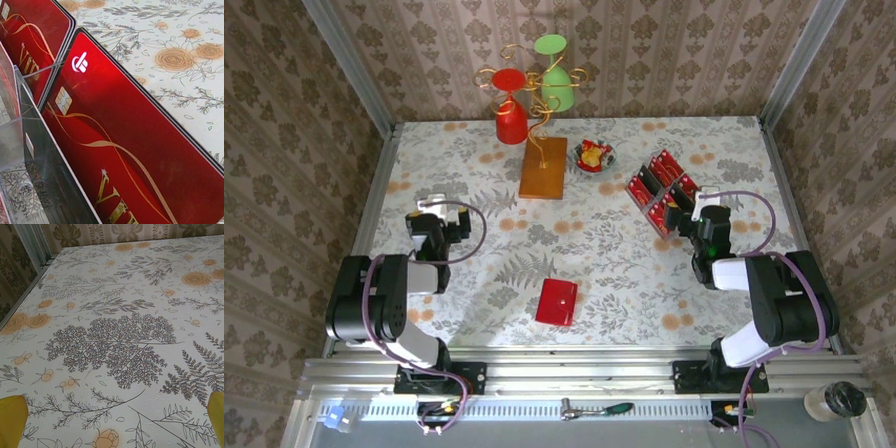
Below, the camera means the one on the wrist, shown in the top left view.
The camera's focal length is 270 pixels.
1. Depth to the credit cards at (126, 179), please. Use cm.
8.5cm
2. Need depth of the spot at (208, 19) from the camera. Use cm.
33.9cm
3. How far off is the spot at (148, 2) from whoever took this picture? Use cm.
37.7cm
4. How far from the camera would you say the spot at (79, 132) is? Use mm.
105mm
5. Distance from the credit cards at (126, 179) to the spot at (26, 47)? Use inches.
3.8in
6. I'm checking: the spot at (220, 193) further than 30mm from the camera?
yes
